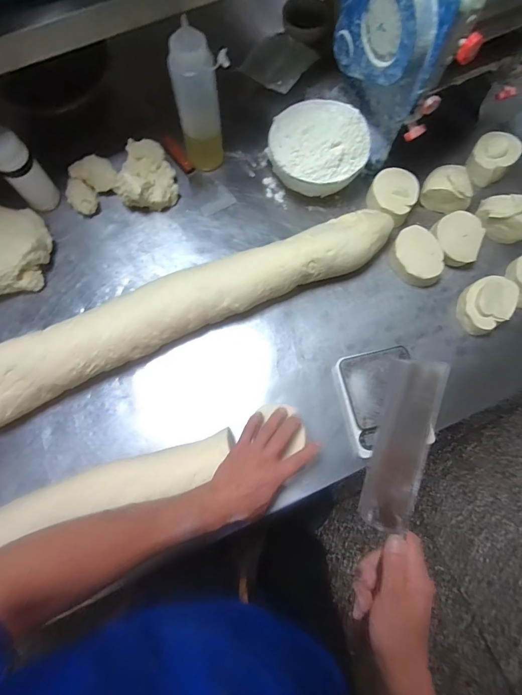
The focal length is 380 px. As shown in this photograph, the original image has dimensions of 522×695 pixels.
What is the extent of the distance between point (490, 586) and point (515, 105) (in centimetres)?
182.7

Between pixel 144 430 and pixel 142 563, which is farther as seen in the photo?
pixel 144 430

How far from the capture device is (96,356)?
2.044 ft

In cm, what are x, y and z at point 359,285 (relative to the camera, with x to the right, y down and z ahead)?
(19.2, -12.1, 74.4)

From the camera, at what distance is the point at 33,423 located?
26.54 inches

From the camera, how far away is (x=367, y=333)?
72.0 centimetres

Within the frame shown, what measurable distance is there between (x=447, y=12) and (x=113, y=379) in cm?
74.1

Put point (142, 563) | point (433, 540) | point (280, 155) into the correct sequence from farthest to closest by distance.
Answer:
1. point (433, 540)
2. point (280, 155)
3. point (142, 563)

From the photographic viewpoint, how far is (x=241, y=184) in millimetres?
810

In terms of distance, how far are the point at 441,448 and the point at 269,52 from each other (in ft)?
4.706

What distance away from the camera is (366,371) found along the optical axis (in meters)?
0.662

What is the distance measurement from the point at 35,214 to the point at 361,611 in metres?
0.866

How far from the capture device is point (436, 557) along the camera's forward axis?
4.648ft

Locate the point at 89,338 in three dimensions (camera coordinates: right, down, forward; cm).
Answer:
(-27.8, -1.5, 61.7)

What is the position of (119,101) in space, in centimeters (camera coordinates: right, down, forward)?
(-29.9, -52.0, 80.5)

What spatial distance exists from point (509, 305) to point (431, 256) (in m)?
0.167

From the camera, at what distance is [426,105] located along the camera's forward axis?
0.628m

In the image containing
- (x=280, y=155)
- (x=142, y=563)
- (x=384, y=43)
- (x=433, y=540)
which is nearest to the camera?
(x=142, y=563)

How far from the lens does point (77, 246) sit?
77.8cm

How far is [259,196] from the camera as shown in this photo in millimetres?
799

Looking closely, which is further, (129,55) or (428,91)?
(129,55)

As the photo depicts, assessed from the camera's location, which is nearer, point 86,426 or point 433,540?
point 86,426

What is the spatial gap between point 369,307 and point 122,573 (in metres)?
0.580
